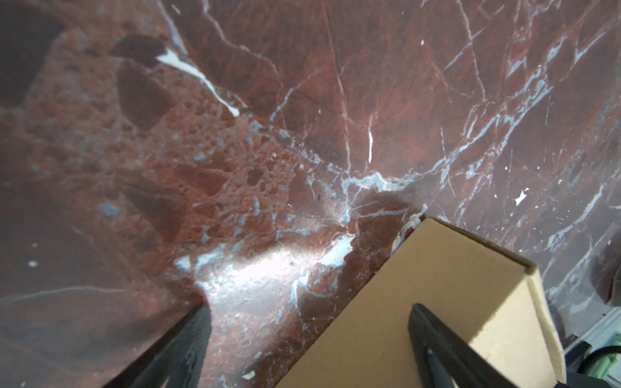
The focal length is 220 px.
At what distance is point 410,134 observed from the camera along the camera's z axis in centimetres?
11.1

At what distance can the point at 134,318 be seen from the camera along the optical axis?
0.282ft

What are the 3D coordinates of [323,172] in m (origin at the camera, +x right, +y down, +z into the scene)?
(0.006, -0.009, 0.099)

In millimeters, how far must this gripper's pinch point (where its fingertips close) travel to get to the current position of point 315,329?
38

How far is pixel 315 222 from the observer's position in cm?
10.5

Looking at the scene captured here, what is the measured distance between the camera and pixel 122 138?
69 mm

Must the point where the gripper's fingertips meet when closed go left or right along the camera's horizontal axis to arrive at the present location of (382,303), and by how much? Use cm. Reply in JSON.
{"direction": "right", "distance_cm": 4.0}

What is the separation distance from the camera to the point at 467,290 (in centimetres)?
9.7

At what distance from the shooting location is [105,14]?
60 mm

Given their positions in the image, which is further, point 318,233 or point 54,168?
point 318,233

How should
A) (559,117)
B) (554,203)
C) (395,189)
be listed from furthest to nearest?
(554,203) → (559,117) → (395,189)

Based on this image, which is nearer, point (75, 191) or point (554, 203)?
point (75, 191)

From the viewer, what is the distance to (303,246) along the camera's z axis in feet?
0.347

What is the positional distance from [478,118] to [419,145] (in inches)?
1.74

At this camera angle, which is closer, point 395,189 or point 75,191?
point 75,191

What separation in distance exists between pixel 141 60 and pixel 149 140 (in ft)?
0.073

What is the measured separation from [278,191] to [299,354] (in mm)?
94

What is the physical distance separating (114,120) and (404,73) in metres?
0.113

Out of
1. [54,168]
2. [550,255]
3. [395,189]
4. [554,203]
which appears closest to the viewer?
[54,168]

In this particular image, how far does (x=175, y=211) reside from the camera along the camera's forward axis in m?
0.081

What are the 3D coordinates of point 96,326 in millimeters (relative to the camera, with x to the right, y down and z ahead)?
(-80, 47, 82)

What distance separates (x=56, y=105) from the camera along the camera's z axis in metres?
0.062

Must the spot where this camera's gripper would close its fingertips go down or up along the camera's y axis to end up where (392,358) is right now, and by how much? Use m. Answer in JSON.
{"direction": "down", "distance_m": 0.019}

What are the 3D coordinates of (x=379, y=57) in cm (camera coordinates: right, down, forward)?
(3.0, -5.4, 9.3)

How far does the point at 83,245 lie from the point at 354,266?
115 mm

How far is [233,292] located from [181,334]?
2.5cm

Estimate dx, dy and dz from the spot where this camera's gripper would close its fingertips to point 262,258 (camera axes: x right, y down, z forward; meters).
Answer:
(-0.021, -0.023, 0.005)
